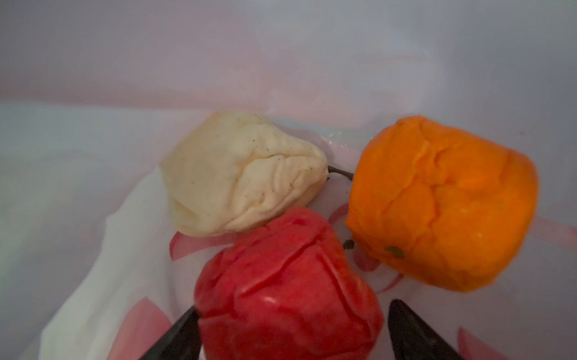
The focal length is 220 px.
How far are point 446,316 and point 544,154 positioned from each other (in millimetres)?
109

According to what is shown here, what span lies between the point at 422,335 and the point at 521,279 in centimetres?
8.6

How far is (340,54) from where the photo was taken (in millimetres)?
182

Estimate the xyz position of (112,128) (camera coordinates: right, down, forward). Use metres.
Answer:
(-0.160, -0.043, 0.203)

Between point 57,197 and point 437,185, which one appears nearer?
point 437,185

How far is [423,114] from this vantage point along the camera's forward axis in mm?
150

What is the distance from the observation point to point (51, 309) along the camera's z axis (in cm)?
15.3

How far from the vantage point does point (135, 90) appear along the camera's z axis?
0.215 metres

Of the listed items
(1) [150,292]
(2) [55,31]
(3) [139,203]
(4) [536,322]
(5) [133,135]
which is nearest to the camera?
(4) [536,322]

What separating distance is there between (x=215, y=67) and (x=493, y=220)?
0.219 meters

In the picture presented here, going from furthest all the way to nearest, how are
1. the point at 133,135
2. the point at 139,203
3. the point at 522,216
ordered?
1. the point at 133,135
2. the point at 139,203
3. the point at 522,216

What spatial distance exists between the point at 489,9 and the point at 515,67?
0.055m

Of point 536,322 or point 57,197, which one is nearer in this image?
point 536,322

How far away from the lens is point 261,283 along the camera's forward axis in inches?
2.97

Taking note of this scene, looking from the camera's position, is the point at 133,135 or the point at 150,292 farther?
the point at 133,135

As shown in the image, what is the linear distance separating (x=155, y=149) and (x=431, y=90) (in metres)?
0.217

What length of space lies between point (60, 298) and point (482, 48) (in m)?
0.347

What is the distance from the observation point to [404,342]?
0.077 m

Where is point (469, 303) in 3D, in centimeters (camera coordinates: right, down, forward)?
(9.4, 6.0, 10.9)

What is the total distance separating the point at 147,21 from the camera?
251 millimetres

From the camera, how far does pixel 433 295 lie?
11.3 centimetres

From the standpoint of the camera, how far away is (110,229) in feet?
0.547

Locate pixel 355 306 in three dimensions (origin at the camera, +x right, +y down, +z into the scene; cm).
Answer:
(2.3, 4.1, 7.3)
